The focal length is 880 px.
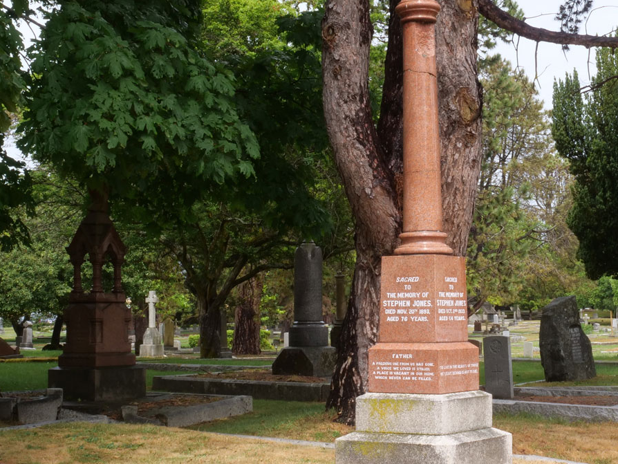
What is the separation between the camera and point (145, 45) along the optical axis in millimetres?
10416

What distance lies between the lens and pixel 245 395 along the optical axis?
43.2 feet

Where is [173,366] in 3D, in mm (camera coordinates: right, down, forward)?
(-3097, 3111, 20552)

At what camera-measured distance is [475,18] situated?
1021 centimetres

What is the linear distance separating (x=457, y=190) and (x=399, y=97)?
1.74m

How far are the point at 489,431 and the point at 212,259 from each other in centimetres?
1874

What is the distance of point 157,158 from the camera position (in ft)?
33.7

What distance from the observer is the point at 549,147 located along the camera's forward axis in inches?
1656

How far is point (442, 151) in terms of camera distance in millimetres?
9762

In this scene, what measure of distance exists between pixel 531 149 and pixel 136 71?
1298 inches

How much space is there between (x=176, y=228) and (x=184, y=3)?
25.1ft

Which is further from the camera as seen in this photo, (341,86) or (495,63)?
(495,63)

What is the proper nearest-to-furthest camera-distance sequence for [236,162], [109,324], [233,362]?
[236,162] → [109,324] → [233,362]

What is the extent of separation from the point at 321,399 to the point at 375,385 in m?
6.87

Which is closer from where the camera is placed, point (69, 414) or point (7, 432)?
point (7, 432)

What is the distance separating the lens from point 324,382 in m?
14.5

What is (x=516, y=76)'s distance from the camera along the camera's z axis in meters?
36.9

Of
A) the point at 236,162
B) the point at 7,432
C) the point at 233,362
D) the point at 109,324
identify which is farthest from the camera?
the point at 233,362

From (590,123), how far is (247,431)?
698 inches

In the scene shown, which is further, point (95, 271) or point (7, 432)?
point (95, 271)

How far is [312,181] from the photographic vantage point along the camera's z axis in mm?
14044

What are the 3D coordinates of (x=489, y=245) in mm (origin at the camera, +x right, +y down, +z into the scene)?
(5591, 422, 26809)

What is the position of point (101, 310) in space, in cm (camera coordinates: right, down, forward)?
(-304, 117, 1335)
